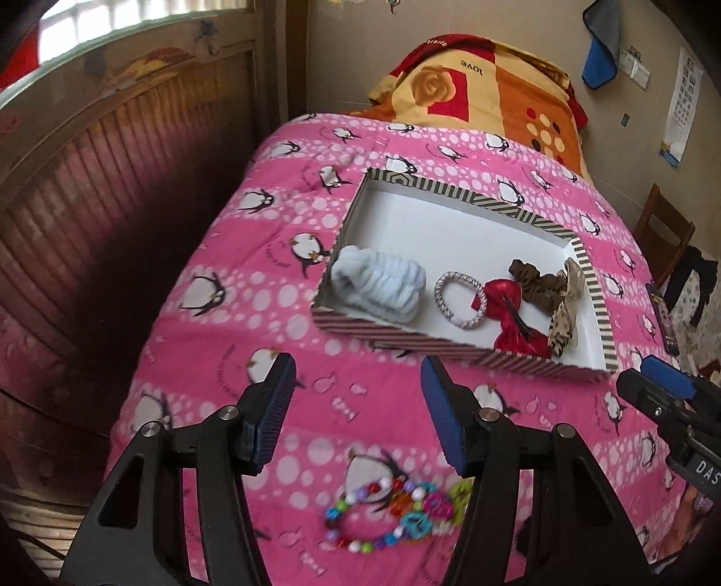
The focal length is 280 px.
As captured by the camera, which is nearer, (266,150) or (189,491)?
(189,491)

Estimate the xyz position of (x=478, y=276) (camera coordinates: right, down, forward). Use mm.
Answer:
(136, -21, 290)

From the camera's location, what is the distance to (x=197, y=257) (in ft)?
0.886

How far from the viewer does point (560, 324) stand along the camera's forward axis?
231 mm

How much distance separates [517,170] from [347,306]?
1.395 feet

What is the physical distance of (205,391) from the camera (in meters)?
0.196

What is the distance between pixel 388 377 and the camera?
222 millimetres

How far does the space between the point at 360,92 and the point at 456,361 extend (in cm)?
76.9

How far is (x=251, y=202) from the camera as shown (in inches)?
12.54

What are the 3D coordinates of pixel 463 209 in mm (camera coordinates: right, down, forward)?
(148, -117, 351)

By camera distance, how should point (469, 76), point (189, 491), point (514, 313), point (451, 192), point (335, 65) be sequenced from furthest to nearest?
point (335, 65) → point (469, 76) → point (451, 192) → point (514, 313) → point (189, 491)

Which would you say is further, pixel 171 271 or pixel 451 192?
pixel 171 271

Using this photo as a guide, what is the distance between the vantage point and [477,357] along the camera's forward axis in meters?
0.215

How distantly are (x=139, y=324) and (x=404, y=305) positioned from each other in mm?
381

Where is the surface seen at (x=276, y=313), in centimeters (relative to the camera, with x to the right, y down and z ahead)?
(-7.3, 1.7, 24.6)

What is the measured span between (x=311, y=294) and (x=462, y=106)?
1.684 feet

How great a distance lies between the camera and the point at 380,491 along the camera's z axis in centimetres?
16.7

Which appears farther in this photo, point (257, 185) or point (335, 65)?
point (335, 65)

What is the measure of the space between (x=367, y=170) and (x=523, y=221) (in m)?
0.231

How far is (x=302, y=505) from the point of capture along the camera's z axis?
0.514ft

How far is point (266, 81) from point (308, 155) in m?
0.362

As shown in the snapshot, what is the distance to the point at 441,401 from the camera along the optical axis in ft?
0.293

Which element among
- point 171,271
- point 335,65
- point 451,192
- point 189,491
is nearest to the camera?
point 189,491
